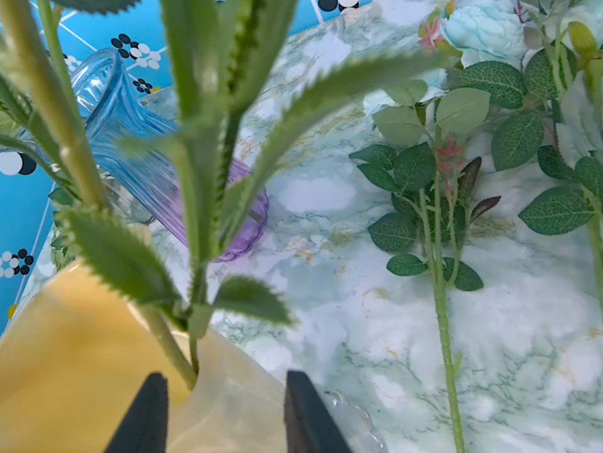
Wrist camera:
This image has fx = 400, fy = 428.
> Estimate the distance between the camera and pixel (x=566, y=50).
Somewhere near 31 centimeters.
> nearer the camera? pixel (x=188, y=86) or pixel (x=150, y=426)
Pretty sure it's pixel (x=188, y=86).
> What's farther from the viewpoint: pixel (x=520, y=40) or pixel (x=377, y=103)?
Pixel (x=377, y=103) is more distant.
> What's the distance from my viewpoint to pixel (x=480, y=230)?
It's roughly 33 centimeters from the lens.
> What is the distance between the camera and pixel (x=527, y=402)?
29 centimeters, roughly.
